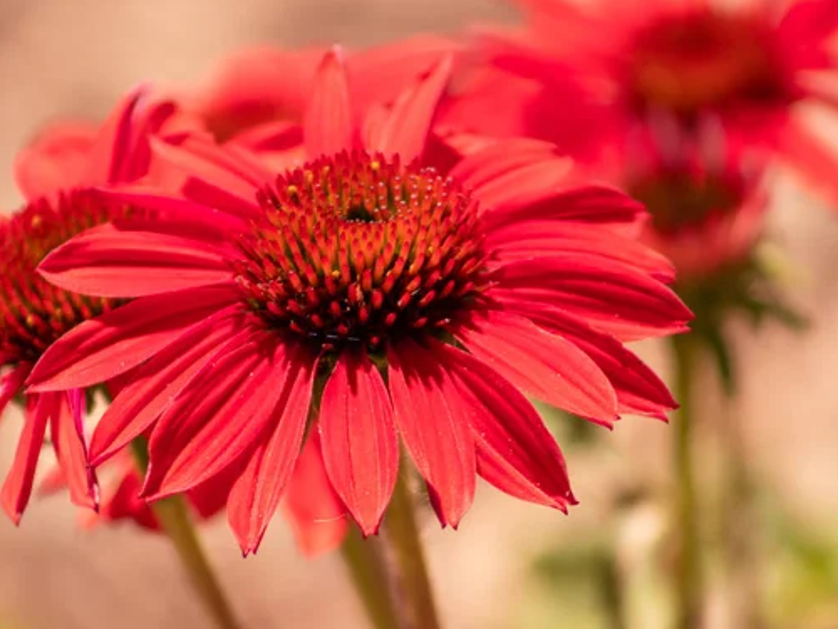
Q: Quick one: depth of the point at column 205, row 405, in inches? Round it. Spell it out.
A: Nine inches
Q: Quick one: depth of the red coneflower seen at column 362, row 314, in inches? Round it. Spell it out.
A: Nine inches
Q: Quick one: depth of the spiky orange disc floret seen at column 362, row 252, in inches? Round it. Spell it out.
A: Ten inches
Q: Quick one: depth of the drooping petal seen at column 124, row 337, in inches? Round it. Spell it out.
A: Nine inches
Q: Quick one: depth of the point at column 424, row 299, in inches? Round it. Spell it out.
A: Nine inches
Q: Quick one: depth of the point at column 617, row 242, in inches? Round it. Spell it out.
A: Ten inches
